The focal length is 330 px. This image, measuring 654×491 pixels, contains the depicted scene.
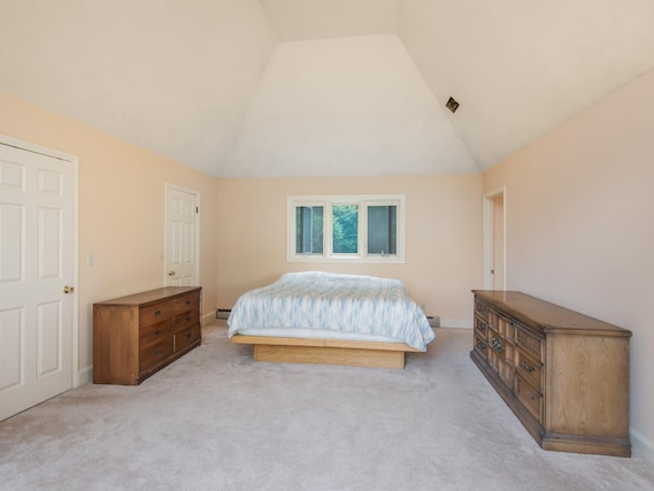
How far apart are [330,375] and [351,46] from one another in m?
3.47

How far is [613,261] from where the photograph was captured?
220cm

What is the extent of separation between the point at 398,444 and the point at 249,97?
13.5ft

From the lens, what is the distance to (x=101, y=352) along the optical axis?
302 cm

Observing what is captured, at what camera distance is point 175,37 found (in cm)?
285

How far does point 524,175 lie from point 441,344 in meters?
2.25

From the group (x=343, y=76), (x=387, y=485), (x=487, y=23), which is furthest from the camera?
(x=343, y=76)

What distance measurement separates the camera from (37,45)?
7.33ft

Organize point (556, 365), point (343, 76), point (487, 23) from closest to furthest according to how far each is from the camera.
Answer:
point (556, 365), point (487, 23), point (343, 76)

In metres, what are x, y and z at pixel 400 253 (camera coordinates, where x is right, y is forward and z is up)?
(1.20, 5.36, -0.13)

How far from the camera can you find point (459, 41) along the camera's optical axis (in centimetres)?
284

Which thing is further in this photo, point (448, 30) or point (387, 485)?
point (448, 30)

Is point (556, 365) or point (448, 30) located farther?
point (448, 30)

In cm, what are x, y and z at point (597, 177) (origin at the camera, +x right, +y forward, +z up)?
(195, 237, 49)

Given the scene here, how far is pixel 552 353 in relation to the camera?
2084mm

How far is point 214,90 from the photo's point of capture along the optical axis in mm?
3740

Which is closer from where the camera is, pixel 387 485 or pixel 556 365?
pixel 387 485

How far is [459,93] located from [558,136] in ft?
3.73

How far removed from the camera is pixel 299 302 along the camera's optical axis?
348cm

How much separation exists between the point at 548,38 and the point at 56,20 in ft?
10.8

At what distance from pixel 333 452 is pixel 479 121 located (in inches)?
143

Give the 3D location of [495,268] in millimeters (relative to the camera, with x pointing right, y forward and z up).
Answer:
(2540, 4949, -345)

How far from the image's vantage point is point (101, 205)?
10.5 ft
